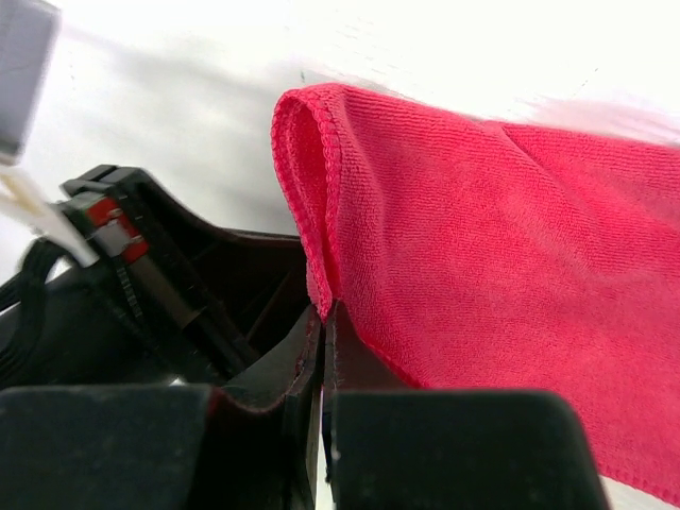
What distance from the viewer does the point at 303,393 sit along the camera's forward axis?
74mm

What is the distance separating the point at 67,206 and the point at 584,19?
7.32 inches

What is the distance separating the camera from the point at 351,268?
157 millimetres

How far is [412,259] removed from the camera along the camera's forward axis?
0.182m

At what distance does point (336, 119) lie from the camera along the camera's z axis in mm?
133

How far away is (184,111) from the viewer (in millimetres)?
251

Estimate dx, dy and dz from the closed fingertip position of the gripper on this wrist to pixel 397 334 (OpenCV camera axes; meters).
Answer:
(0.030, 0.015, 0.038)

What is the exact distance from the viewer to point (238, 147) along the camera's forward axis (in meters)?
0.241

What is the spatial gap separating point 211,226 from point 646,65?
0.167 m

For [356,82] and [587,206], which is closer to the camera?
[587,206]

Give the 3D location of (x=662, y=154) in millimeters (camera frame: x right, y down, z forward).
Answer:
(116, -37, 150)

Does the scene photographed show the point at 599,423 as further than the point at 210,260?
Yes

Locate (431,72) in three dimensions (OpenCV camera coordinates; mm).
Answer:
(39, -81, 182)

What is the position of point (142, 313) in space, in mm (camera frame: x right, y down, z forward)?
(-61, 17, 129)

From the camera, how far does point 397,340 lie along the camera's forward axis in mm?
188

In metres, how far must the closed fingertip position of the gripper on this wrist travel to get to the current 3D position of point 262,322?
0.037

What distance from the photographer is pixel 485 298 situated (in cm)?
18.8

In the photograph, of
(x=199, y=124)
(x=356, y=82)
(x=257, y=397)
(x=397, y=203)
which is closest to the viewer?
(x=257, y=397)

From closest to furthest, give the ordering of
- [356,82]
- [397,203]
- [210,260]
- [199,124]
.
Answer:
[210,260]
[397,203]
[356,82]
[199,124]

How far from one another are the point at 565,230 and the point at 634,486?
0.403ft

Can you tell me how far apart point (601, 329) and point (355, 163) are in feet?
0.426

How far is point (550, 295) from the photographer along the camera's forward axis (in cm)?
18.1

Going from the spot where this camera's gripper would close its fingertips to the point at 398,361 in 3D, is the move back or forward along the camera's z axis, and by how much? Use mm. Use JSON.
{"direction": "forward", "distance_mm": 41}

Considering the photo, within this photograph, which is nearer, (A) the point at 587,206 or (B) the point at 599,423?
(A) the point at 587,206

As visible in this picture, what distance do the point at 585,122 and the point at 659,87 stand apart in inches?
0.96

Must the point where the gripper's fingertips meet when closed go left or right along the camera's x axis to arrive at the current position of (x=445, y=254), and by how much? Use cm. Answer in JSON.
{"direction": "right", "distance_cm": 5.1}
